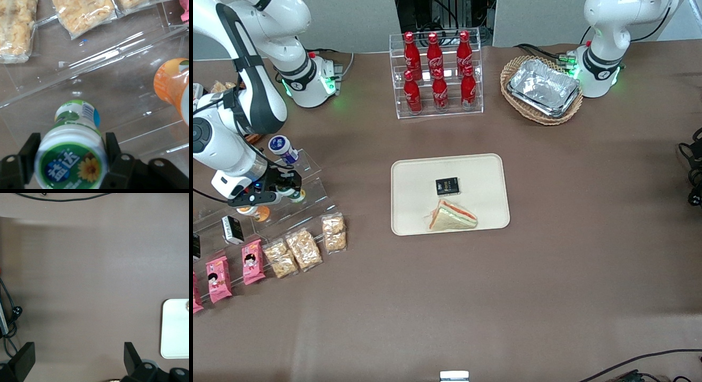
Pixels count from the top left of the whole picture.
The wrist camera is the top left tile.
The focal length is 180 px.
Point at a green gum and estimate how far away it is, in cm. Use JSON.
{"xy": [71, 157], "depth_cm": 12.3}
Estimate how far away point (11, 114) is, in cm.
30.3
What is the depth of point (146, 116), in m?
0.296
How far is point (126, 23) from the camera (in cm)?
26.8
